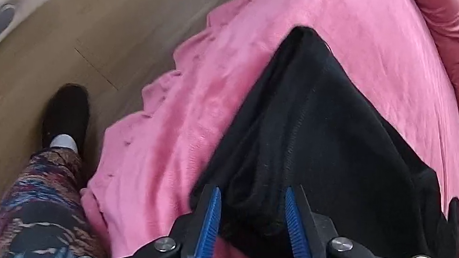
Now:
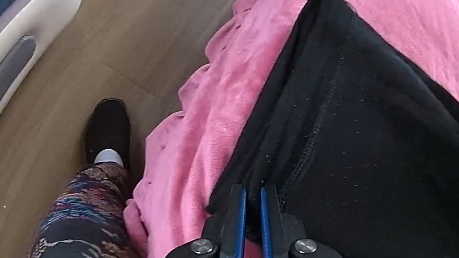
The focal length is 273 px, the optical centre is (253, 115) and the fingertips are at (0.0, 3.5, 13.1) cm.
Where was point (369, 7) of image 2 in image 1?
[340, 46]
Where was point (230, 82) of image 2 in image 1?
[208, 95]
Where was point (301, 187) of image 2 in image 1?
[272, 198]
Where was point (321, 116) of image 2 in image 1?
[293, 139]
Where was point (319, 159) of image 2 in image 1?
[289, 175]
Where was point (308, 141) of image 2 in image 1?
[281, 159]
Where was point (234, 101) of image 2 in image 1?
[211, 113]
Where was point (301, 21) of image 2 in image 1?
[280, 51]
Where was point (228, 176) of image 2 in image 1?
[210, 183]
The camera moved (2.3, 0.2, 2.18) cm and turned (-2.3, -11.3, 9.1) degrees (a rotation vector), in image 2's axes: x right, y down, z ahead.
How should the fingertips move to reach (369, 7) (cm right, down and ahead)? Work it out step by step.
Match in image 1: (340, 46)
Lens distortion: too large to triangulate
Depth by eye ≈ 28.2 cm
Right of the camera ≈ 13.6 cm
Down from the camera ≈ -12.7 cm
From the fingertips = (right, down, depth) - fingertips = (13.6, -12.7, 28.2) - (0.0, 3.5, 13.1) = (13.6, -16.2, 15.1) cm
Would the fingertips close on that exact spot? no
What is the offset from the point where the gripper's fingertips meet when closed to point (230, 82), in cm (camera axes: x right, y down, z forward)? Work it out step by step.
Match in image 1: (208, 95)
Lens distortion: small
With the camera's turn undone = (208, 95) rotated by (2.3, 11.3, -9.1) degrees = (259, 87)
Shift in x = 259 - 230 = 29 px
Pixels from centre = 259 - 253 = 6 px
Depth = (focal length · move right - pixels from centre · move ahead) / shift = (273 · 2.3 - 6 · 2.18) / 29 = (627.9 - 13.08) / 29 = 614.82 / 29 = 21.2 cm
Right of the camera = (x - centre x) · depth / focal length = (230 - 253) · 21.2 / 273 = -1.8 cm
Down from the camera = (y - centre y) · depth / focal length = (82 - 115) · 21.2 / 273 = -2.6 cm
From the fingertips = (right, down, depth) - fingertips = (-1.8, -2.6, 21.2) - (0.0, 3.5, 13.1) = (-1.8, -6.1, 8.1) cm
Would the fingertips close on that exact spot? no
